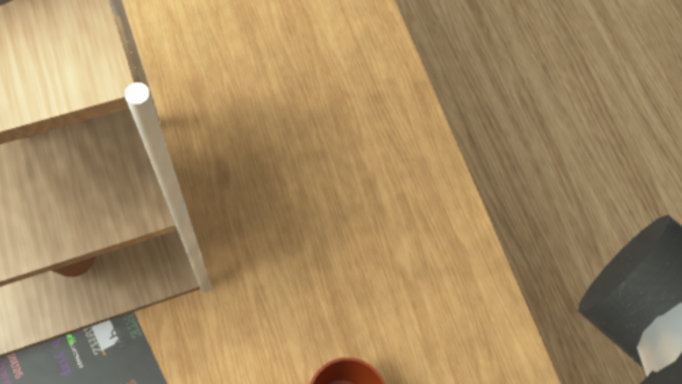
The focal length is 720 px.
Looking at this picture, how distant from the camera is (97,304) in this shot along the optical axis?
0.831 metres

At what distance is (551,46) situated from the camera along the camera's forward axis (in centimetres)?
207.5

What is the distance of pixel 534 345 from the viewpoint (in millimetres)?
878

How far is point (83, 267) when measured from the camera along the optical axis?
81.8 centimetres

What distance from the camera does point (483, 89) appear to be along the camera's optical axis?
2.005 m

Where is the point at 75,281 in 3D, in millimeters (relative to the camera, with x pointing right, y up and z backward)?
(-310, -104, -838)

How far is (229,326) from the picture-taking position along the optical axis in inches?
33.53

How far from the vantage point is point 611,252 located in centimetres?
187.3

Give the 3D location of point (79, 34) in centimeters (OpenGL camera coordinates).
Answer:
(-15.2, 9.2, -41.0)

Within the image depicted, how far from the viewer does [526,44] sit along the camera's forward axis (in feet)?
6.791

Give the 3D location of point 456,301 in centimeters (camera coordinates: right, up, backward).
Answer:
(14.1, -13.3, -88.8)

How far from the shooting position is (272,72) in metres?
0.972
